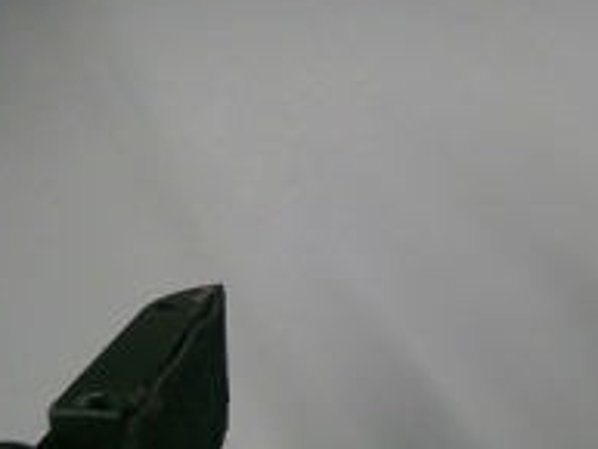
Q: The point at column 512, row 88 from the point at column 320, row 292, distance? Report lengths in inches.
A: 4.0
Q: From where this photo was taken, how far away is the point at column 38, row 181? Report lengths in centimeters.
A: 26.0
